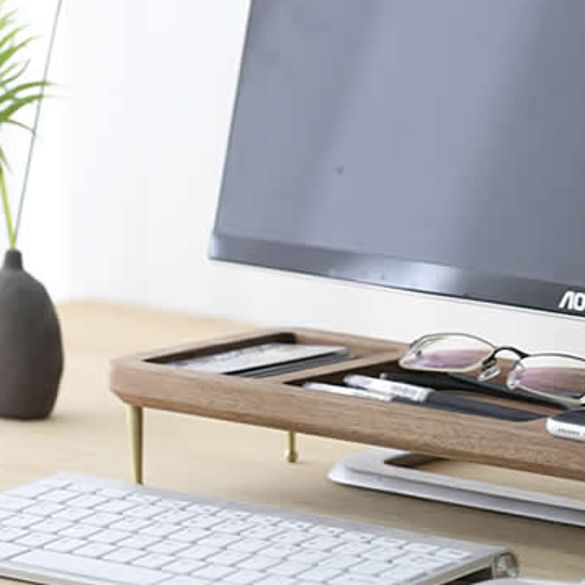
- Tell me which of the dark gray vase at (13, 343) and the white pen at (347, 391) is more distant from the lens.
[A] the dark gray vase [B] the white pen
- A
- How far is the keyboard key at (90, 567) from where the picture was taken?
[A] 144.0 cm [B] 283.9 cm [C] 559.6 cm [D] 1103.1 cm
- A
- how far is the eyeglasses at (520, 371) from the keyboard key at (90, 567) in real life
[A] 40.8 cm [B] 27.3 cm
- B
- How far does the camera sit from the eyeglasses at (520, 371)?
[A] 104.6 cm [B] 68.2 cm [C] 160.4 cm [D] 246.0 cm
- C
